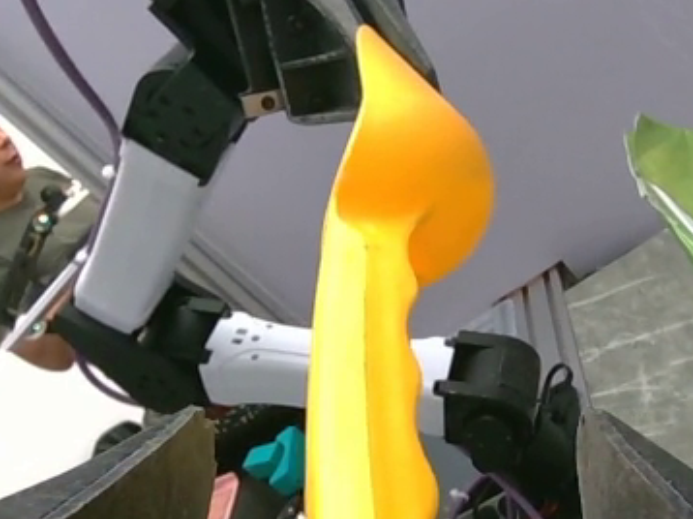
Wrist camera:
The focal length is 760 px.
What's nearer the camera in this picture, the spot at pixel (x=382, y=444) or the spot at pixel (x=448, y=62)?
The spot at pixel (x=382, y=444).
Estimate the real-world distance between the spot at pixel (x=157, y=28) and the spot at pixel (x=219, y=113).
0.323 m.
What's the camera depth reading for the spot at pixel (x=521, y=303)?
0.857 m.
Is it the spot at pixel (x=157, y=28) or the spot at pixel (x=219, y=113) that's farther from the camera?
The spot at pixel (x=157, y=28).
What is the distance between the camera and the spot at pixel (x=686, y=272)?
0.697 m.
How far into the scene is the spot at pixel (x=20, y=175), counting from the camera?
1.499 m.
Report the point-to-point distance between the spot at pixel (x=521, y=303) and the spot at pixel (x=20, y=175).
1.049 m.
